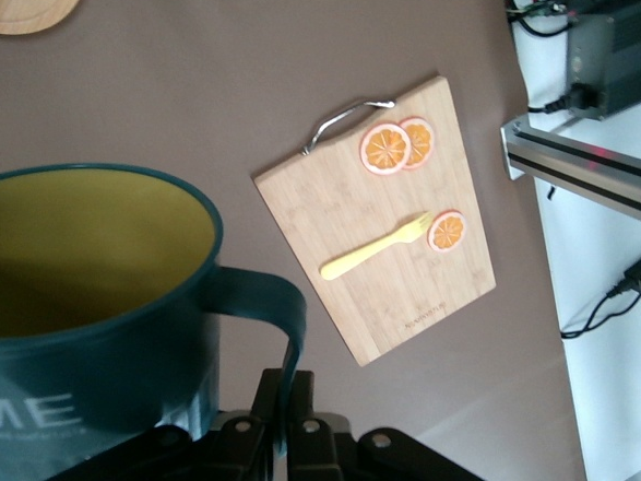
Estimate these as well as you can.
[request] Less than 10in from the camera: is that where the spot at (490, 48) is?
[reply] No.
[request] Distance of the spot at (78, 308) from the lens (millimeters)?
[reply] 162mm.
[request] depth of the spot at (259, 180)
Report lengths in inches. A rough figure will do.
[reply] 18in.
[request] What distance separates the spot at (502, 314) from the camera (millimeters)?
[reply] 698mm.
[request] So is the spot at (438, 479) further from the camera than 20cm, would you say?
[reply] No.
